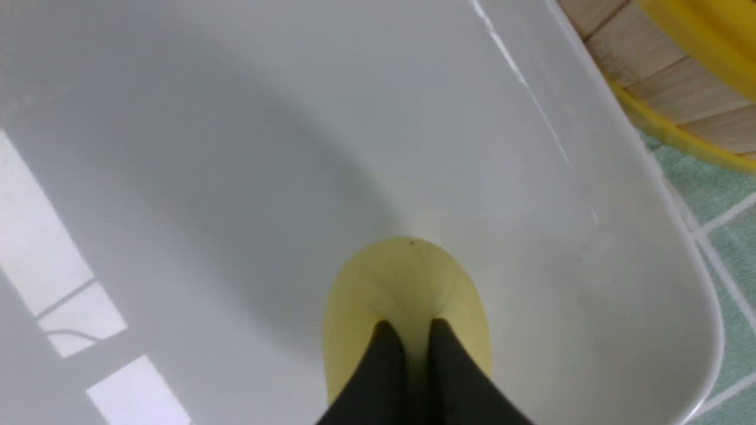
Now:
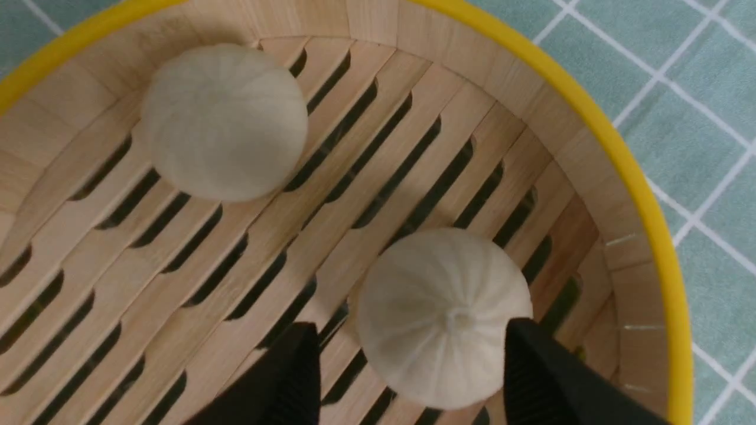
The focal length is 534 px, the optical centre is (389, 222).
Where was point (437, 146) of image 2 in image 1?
out of view
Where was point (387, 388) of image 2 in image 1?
out of view
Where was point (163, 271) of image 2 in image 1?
out of view
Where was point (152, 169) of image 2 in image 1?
out of view
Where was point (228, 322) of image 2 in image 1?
out of view
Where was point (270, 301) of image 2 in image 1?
out of view
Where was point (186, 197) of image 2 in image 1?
out of view
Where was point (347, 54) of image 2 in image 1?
out of view
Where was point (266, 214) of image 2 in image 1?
out of view
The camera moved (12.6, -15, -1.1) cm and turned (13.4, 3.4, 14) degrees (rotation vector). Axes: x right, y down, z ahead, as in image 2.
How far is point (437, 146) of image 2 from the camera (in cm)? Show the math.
In image 1: out of view, so can't triangulate
Depth by eye: about 19.4 cm
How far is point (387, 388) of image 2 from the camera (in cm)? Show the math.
In image 1: out of view, so can't triangulate
Depth by eye: about 17.7 cm
